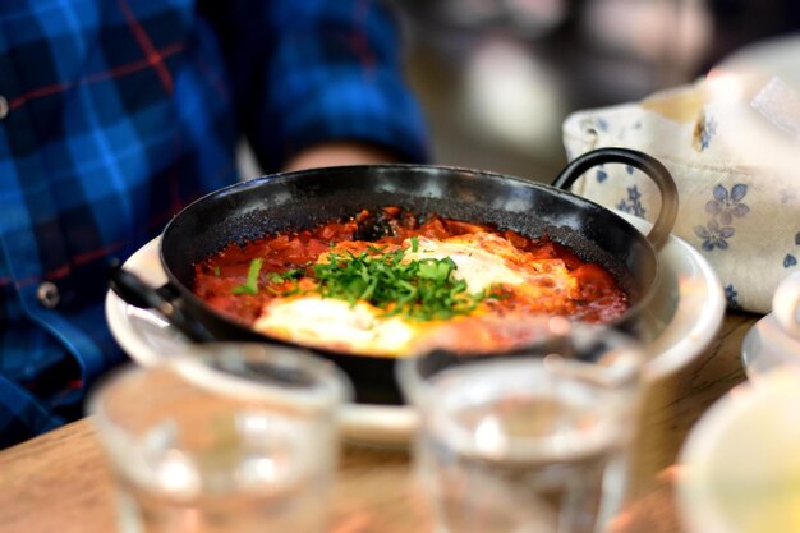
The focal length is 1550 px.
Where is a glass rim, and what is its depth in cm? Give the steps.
Position in the image: (239, 385)
Edge pixels: (104, 377), (349, 380)
Size in pixels = sqrt((349 - 104)^2 + (380 - 377)^2) = 245 px
Physical size ≈ 7.8 cm
Distance = focal length * physical size / size in pixels = 1550 * 7.8 / 245 = 49.3 cm
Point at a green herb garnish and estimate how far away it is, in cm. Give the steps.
Position in the image: (398, 284)
Edge pixels: (313, 269), (483, 298)
Size in pixels = sqrt((483 - 313)^2 + (298 - 269)^2) = 172 px
Physical size ≈ 7.0 cm
Distance = focal length * physical size / size in pixels = 1550 * 7.0 / 172 = 63.1 cm
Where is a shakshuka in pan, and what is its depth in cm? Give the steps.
Position in the image: (404, 284)
Edge pixels: (197, 284), (623, 292)
Size in pixels = sqrt((623 - 197)^2 + (292 - 284)^2) = 426 px
Physical size ≈ 17.4 cm
Distance = focal length * physical size / size in pixels = 1550 * 17.4 / 426 = 63.3 cm
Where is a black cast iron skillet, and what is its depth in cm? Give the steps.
Position in the image: (418, 198)
Edge pixels: (111, 271), (675, 210)
Size in pixels = sqrt((675 - 111)^2 + (271 - 210)^2) = 567 px
Physical size ≈ 24.7 cm
Distance = focal length * physical size / size in pixels = 1550 * 24.7 / 567 = 67.5 cm
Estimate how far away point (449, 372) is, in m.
0.511
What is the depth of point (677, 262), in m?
0.653
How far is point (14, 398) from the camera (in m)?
0.750
